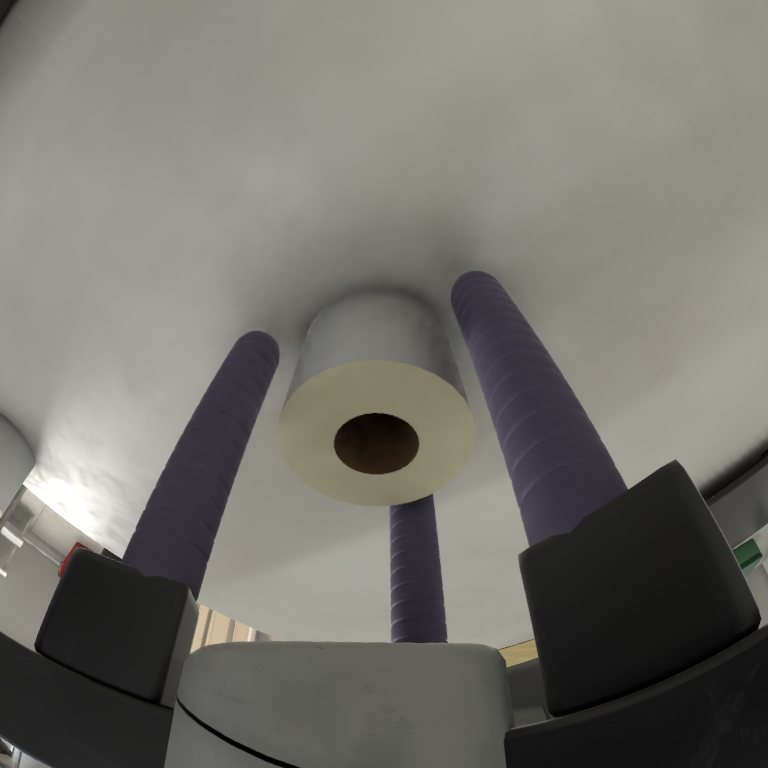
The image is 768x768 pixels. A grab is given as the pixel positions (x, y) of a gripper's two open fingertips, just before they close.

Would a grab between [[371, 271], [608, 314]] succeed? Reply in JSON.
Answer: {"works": false, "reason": "slips"}

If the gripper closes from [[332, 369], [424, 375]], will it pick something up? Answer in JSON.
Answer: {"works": false, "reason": "too_narrow"}

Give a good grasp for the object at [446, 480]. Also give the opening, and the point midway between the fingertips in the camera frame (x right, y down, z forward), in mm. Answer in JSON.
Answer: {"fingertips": [[267, 386], [488, 385]], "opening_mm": 80, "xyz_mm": [-2, 1, 135]}

